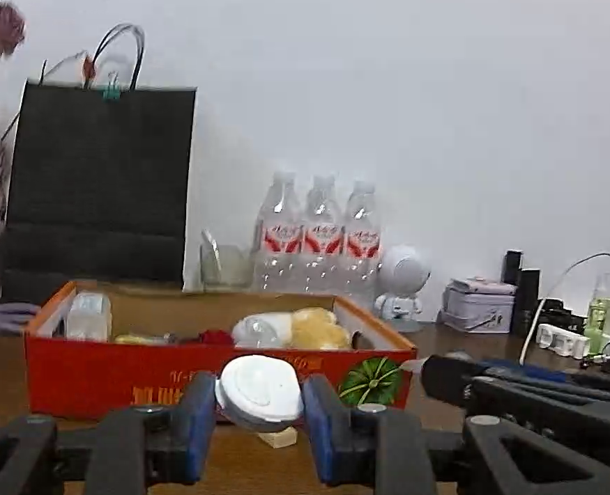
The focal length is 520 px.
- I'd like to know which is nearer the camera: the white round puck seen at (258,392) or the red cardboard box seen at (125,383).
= white round puck
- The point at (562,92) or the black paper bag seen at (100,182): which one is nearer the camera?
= black paper bag seen at (100,182)
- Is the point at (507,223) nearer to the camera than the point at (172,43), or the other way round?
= point at (172,43)
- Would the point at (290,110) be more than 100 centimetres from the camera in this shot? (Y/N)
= N
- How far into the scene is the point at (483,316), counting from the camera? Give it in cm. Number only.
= 81.1
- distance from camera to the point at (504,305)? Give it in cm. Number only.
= 81.9
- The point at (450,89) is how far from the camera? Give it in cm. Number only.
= 83.8
